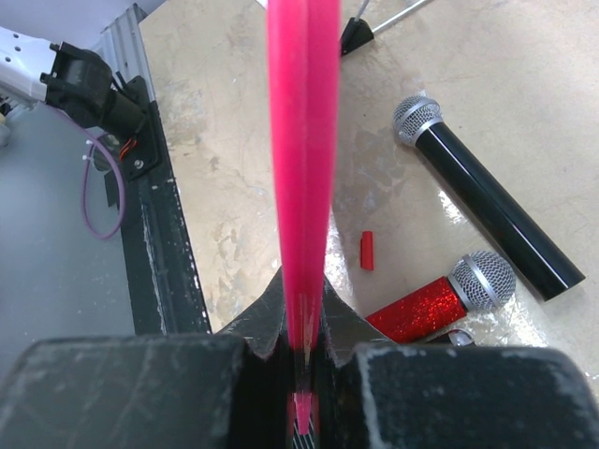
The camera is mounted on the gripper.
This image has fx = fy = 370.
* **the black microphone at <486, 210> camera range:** 32 centimeters
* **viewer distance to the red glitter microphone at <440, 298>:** 31 centimeters
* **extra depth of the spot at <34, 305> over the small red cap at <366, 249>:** 21 centimeters
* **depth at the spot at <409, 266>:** 36 centimeters
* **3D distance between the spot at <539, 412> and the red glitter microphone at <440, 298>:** 29 centimeters
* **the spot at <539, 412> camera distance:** 4 centimeters
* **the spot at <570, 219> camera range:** 32 centimeters
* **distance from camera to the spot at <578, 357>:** 29 centimeters
